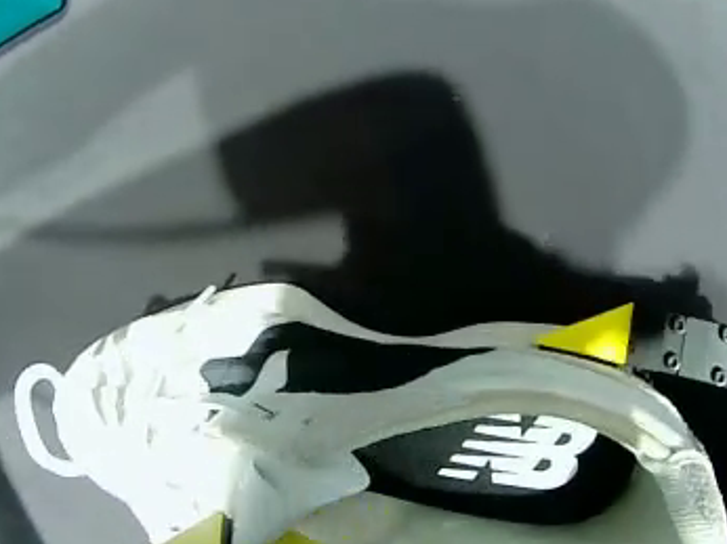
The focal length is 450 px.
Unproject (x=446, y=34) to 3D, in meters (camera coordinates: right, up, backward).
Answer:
(0.045, 0.114, -0.191)

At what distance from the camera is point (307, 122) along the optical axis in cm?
20.4

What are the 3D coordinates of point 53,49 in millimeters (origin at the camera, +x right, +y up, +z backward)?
(-202, 174, -232)

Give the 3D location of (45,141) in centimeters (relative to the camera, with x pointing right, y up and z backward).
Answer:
(-20.4, 10.0, -23.5)

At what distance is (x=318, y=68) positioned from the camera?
0.202 m

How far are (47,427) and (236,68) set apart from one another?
10.63 inches

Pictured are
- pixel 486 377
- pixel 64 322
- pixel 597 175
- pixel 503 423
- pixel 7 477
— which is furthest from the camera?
pixel 7 477

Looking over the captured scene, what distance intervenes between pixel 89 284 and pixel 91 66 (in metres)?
0.146

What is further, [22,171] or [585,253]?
[22,171]

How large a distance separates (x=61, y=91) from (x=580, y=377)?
321 mm

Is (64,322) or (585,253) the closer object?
(585,253)

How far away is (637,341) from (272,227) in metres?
0.183

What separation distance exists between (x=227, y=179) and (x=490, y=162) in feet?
0.411

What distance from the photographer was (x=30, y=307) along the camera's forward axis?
24.2 centimetres

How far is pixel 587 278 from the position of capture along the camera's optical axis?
0.184 meters

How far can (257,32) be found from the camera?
0.207 m

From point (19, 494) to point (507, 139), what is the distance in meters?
0.433

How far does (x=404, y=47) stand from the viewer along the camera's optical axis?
0.194 metres

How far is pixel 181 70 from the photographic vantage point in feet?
0.705

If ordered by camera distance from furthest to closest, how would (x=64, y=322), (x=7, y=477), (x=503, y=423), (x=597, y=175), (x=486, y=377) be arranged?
(x=7, y=477)
(x=64, y=322)
(x=597, y=175)
(x=503, y=423)
(x=486, y=377)

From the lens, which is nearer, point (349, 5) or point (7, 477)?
point (349, 5)

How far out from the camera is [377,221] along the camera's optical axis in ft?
0.658

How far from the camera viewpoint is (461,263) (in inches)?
7.66
